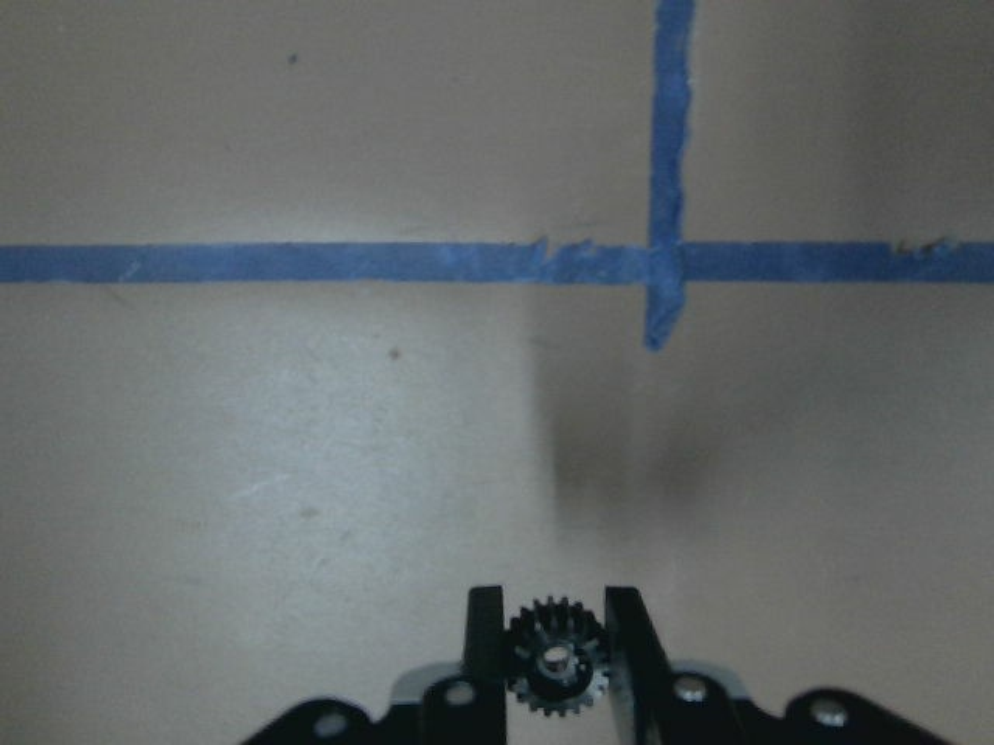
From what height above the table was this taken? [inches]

7.4 inches.

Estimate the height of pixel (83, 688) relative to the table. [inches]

0.0 inches.

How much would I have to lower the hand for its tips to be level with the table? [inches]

1.5 inches.

